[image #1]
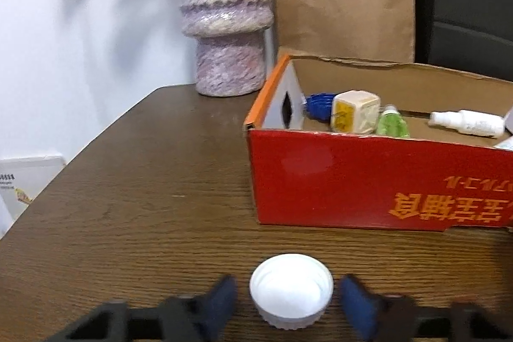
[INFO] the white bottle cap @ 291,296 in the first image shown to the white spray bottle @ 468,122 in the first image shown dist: 30.5 centimeters.
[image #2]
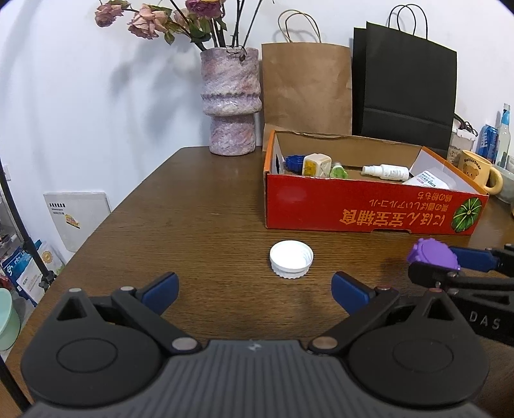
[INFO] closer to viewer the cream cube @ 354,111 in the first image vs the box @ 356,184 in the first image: The box.
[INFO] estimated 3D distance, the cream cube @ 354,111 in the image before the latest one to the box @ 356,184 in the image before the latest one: 13.5 centimeters.
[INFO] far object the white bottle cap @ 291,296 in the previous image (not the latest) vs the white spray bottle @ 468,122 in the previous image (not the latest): The white spray bottle.
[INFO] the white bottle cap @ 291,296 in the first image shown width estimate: 4.0 centimeters.
